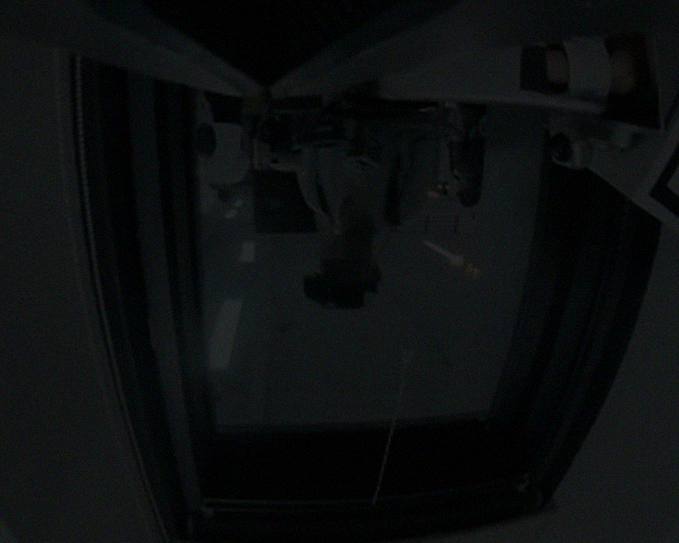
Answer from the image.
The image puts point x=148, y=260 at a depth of 35 centimetres.
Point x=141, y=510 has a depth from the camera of 41 centimetres.
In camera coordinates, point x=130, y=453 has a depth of 39 centimetres.
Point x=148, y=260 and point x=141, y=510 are 40 centimetres apart.
